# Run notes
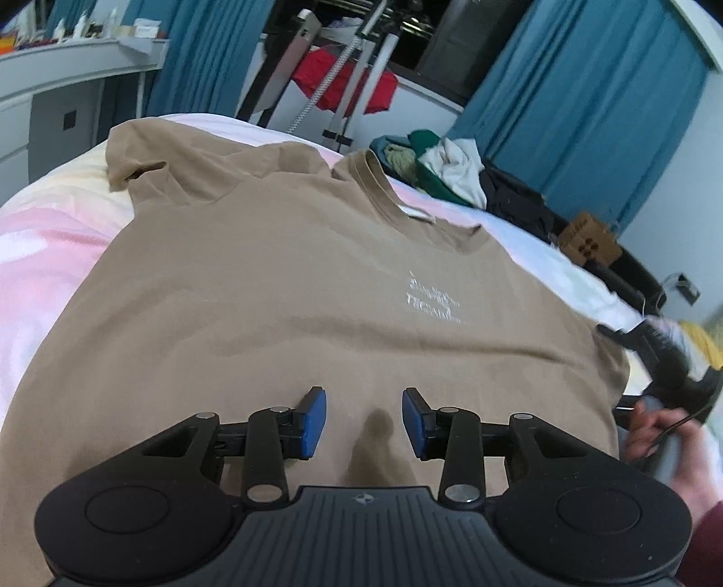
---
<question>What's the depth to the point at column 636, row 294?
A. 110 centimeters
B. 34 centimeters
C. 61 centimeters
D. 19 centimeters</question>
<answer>A</answer>
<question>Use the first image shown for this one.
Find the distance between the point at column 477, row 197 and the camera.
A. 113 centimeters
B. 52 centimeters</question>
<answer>A</answer>
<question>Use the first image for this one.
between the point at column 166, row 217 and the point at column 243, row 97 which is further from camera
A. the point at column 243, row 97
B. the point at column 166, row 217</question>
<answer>A</answer>
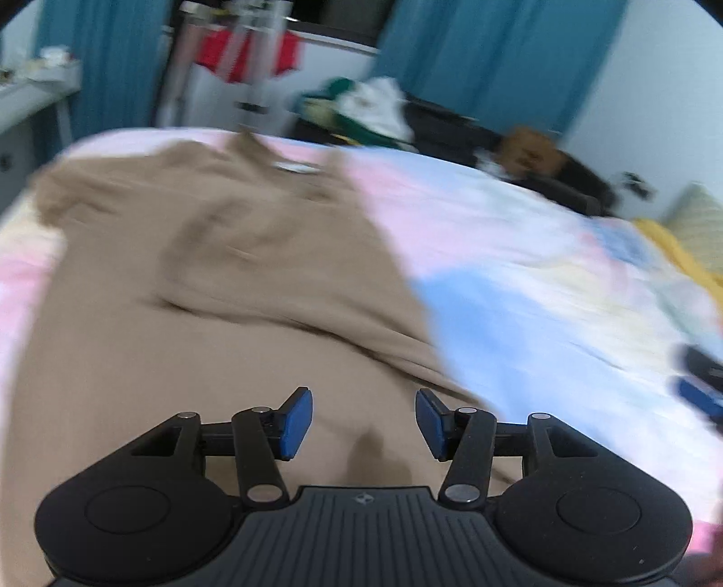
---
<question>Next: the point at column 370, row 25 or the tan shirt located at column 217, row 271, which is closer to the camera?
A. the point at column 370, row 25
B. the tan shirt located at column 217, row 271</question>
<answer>B</answer>
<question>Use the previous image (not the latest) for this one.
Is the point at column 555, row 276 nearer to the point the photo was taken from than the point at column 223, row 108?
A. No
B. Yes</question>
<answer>B</answer>
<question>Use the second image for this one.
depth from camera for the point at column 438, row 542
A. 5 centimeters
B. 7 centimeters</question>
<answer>A</answer>
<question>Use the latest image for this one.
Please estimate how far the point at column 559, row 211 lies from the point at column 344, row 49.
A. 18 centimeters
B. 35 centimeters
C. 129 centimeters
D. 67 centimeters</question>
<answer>C</answer>
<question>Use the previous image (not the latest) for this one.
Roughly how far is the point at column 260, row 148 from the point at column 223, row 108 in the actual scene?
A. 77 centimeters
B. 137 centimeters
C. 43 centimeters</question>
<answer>B</answer>
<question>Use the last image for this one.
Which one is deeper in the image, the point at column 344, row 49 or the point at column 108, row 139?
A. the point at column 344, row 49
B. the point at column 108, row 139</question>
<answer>A</answer>
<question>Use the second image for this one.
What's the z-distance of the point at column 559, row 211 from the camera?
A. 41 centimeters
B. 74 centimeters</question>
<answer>B</answer>
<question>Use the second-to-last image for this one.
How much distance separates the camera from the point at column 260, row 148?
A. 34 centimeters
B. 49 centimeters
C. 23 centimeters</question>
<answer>A</answer>
